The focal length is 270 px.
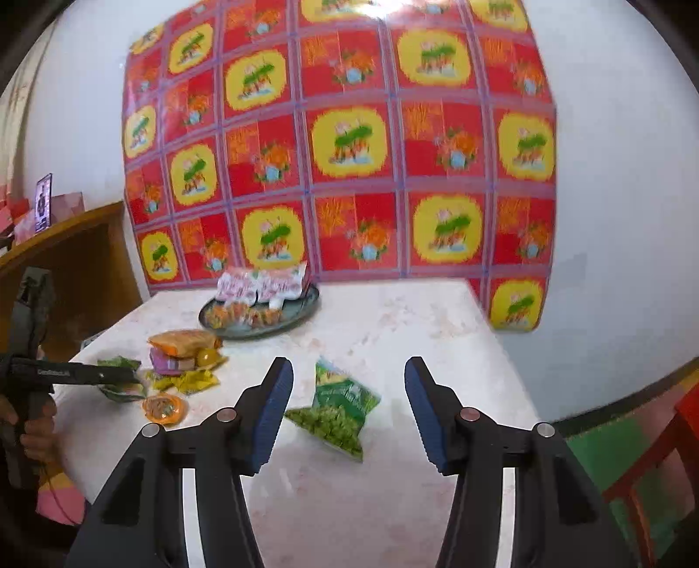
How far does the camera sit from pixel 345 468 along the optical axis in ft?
0.48

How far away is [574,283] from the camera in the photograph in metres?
0.40

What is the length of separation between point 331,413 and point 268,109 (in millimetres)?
434

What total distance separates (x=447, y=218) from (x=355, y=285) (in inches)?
7.15

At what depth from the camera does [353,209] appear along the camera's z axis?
0.41 metres

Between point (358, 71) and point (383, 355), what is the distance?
0.40 meters

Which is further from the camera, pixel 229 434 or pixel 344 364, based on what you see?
pixel 344 364

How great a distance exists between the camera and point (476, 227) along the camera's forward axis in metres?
0.39

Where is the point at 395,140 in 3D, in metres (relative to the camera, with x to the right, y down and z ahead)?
(0.067, -0.228, 0.351)

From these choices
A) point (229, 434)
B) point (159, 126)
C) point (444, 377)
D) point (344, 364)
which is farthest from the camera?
point (159, 126)

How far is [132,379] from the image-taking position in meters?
0.19

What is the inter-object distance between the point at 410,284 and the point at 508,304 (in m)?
0.21

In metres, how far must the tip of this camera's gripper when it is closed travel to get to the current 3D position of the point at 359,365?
0.12

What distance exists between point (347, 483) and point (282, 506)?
0.140ft

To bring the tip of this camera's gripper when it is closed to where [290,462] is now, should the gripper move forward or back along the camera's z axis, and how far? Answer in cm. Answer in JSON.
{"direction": "forward", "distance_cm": 2.2}

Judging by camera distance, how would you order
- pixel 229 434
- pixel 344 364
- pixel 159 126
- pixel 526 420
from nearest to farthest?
1. pixel 229 434
2. pixel 526 420
3. pixel 344 364
4. pixel 159 126

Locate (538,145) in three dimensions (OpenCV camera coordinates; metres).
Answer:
(0.307, -0.241, 0.308)

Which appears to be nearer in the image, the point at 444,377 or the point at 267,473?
the point at 267,473

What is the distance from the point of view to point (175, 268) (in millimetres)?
489

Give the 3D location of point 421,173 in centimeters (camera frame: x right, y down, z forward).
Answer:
(10.8, -18.0, 36.8)

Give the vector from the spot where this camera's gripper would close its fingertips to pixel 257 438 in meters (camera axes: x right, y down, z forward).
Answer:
(-0.028, 0.006, -0.062)

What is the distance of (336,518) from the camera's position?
0.11 meters

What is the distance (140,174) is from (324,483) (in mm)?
628

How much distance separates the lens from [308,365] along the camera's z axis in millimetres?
251

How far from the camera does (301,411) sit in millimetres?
160

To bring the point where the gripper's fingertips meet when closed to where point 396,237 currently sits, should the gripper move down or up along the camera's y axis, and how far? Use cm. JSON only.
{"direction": "up", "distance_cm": 12.4}
